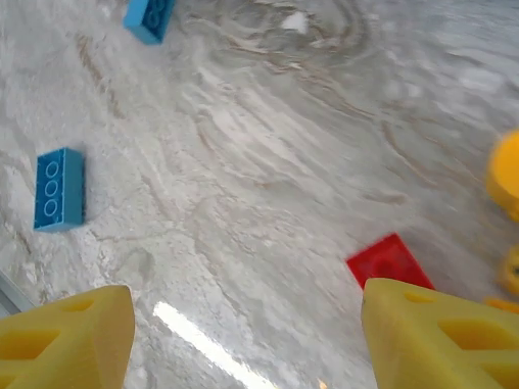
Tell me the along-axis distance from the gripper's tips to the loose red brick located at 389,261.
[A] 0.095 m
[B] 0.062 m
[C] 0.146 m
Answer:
A
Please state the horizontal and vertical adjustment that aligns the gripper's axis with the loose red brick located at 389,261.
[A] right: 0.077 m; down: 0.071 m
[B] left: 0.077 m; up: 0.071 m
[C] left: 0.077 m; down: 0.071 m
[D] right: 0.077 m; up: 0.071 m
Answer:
A
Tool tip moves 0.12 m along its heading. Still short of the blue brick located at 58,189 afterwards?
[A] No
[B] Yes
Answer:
B
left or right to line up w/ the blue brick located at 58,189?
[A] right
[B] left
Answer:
B
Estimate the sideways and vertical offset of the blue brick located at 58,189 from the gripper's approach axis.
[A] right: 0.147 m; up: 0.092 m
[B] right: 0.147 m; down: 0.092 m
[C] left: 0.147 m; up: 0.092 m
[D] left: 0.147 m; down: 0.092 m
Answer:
D
